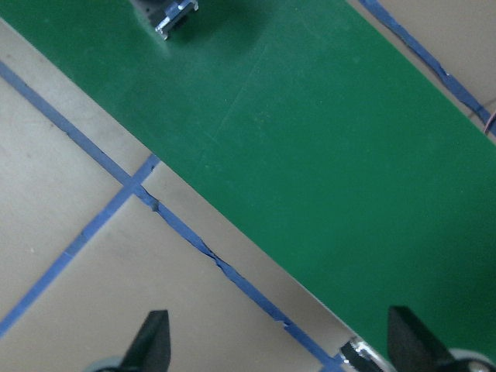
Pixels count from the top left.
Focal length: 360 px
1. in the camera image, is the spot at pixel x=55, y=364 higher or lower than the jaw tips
Lower.
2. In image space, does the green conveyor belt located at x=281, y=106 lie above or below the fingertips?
Above.
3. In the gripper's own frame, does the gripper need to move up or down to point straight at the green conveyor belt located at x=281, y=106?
Up.
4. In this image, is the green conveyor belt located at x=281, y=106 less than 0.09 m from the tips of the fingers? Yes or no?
No.
